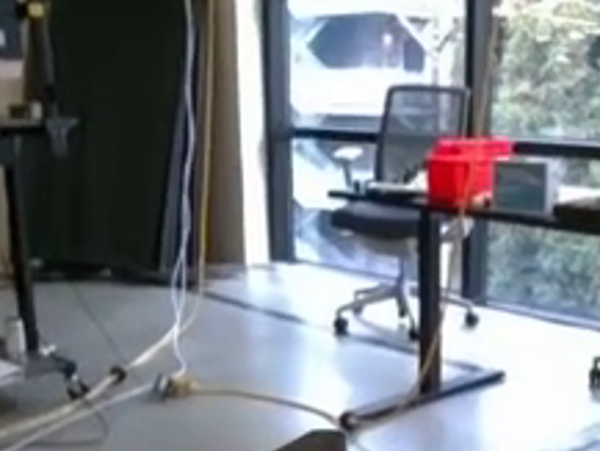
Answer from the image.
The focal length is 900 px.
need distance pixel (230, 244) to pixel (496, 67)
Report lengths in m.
~1.71 metres
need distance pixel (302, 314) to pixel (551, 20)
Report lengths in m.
~1.72 metres
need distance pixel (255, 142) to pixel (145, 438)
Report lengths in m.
~2.32 metres
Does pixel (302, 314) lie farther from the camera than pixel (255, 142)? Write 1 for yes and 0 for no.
0
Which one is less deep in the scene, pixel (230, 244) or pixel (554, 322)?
pixel (554, 322)
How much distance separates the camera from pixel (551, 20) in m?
~3.79 metres
